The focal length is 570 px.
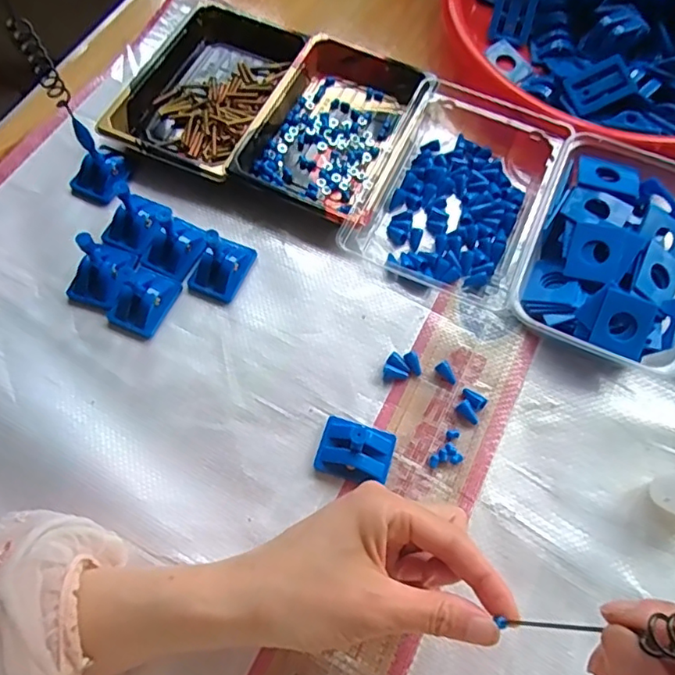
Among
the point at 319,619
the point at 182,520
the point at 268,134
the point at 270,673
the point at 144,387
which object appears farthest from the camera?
the point at 268,134

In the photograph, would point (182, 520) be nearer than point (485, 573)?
No

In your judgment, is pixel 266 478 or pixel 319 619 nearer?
pixel 319 619

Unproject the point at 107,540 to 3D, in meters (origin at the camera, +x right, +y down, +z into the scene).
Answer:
(-0.122, 0.107, 0.300)

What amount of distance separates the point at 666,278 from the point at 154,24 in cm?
47.0

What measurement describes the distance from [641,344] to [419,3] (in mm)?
379

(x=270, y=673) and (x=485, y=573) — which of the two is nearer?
(x=485, y=573)

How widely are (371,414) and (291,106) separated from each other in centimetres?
26.3

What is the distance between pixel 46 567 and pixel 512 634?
0.785 feet

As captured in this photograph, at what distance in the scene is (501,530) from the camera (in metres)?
0.330

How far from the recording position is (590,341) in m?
0.357

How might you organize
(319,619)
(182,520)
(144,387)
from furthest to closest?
(144,387) → (182,520) → (319,619)

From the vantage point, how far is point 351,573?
0.844ft

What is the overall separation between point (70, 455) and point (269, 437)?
0.394 feet

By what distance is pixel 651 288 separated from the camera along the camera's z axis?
1.217ft

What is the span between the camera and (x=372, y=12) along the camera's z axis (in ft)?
1.726

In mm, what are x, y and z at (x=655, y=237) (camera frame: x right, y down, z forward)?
(216, -68, 386)

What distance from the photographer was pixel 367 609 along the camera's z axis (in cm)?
25.4

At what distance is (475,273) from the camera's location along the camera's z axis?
400 millimetres

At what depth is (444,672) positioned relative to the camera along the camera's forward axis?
0.300 metres

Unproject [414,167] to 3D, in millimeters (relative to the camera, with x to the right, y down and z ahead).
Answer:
(59, -131, 438)

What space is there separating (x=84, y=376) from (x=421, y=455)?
0.723ft

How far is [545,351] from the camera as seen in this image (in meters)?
0.382
